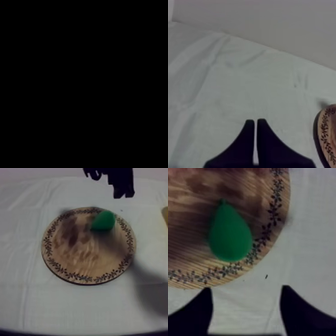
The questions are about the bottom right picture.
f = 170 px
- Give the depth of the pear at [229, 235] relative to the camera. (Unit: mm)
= 216
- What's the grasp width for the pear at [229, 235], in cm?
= 5.9
